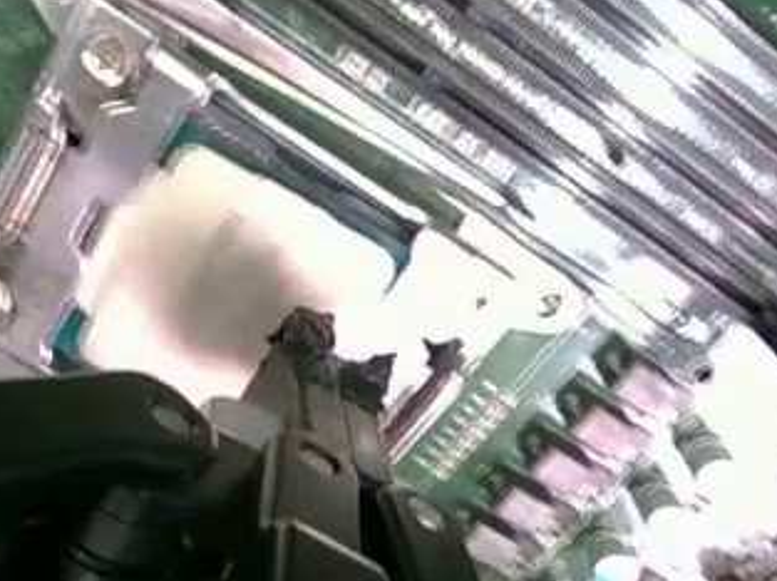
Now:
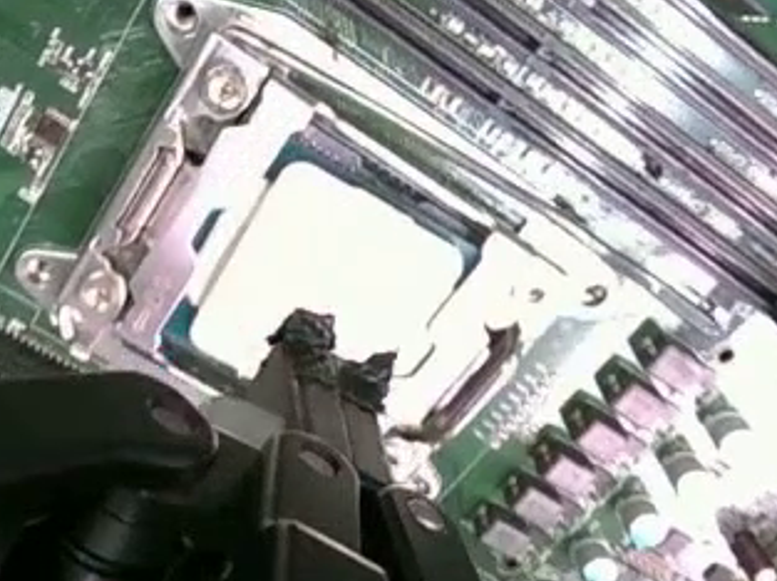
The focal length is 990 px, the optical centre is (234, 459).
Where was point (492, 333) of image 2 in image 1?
[432, 348]
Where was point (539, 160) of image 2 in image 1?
[477, 143]
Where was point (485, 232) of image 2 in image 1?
[416, 229]
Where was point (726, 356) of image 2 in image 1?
[704, 375]
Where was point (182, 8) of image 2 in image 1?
out of view
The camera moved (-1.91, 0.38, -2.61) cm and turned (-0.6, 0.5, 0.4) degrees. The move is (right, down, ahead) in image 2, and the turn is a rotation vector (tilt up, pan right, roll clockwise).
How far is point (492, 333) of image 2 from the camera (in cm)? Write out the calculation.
In image 1: (432, 348)
Lens distortion: small
Without the rotation = (432, 348) rotated by (0.6, -0.5, -0.4) degrees = (422, 336)
Disparity in x = 422 − 492 = -70 px
Pixels from centre = 422 − 234 = 188 px
Depth = (focal length × move right − pixels from centre × move ahead) ÷ disparity = (990 × (-1.91) − 188 × (-2.61)) ÷ (-70) = (-1890.9 − (-490.68)) ÷ (-70) = -1400.22 ÷ (-70) = 20.0 cm
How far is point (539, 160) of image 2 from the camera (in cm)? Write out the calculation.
In image 1: (477, 143)
Lens distortion: small
Without the rotation = (477, 143) rotated by (0.6, -0.5, -0.4) degrees = (466, 131)
Disparity in x = 466 − 539 = -73 px
Pixels from centre = 466 − 234 = 232 px
Depth = (focal length × move right − pixels from centre × move ahead) ÷ disparity = (990 × (-1.91) − 232 × (-2.61)) ÷ (-73) = (-1890.9 − (-605.52)) ÷ (-73) = -1285.38 ÷ (-73) = 17.6 cm
